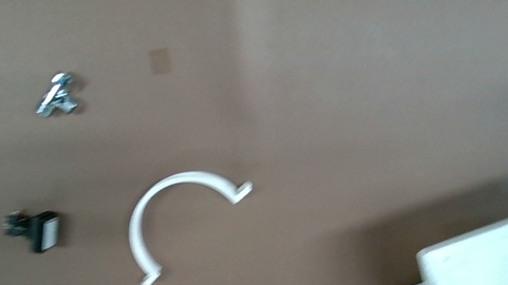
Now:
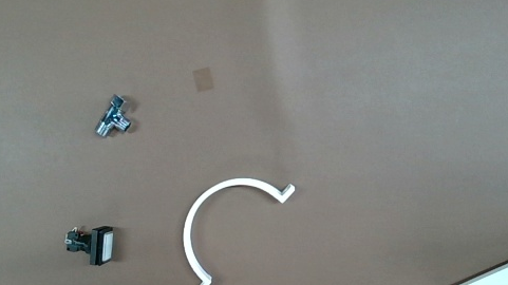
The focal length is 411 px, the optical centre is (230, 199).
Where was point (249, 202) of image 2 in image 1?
[203, 196]
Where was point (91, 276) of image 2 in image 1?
[32, 261]
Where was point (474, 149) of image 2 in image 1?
[436, 160]
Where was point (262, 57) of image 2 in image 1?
[227, 42]
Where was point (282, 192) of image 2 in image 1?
[238, 191]
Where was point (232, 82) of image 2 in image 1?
[192, 68]
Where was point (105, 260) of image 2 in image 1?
[47, 247]
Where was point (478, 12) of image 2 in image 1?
[463, 15]
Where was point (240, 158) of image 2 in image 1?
[195, 151]
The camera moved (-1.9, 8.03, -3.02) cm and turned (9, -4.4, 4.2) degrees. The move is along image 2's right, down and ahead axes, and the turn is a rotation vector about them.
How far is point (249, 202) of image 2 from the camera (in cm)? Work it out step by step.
Same point in image 1: (203, 196)
Lens distortion: small
Without the rotation = (203, 196) rotated by (-9, 4.4, -4.2) degrees = (237, 262)
Parallax in y = 262 − 202 = 60 px
Pixels from centre = 262 − 199 = 63 px
Depth = (focal length × move down − pixels from centre × move ahead) / parallax = (411 × 8.03 − 63 × (-3.02)) / 60 = (3300.33 − (-190.26)) / 60 = 3490.59 / 60 = 58.2 cm
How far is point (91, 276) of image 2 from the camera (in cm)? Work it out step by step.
Same point in image 1: (32, 261)
Lens distortion: small
Without the rotation = (32, 261) rotated by (-9, 4.4, -4.2) degrees = (70, 339)
Parallax in y = 339 − 276 = 63 px
Pixels from centre = 339 − 199 = 140 px
Depth = (focal length × move down − pixels from centre × move ahead) / parallax = (411 × 8.03 − 140 × (-3.02)) / 63 = (3300.33 − (-422.8)) / 63 = 3723.13 / 63 = 59.1 cm
